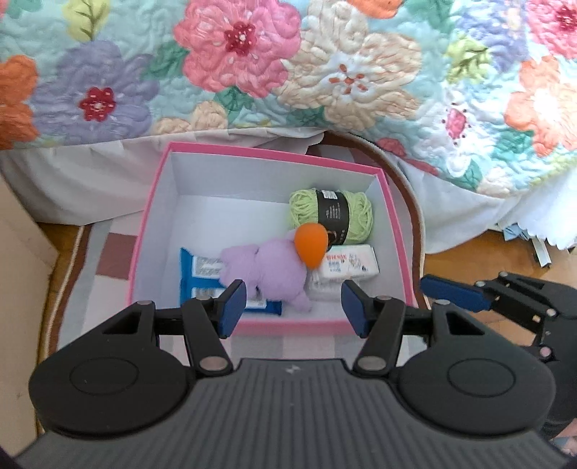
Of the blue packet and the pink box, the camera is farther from the pink box.
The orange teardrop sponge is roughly 1.5 inches across.
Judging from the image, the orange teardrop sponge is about 2.1 inches long.
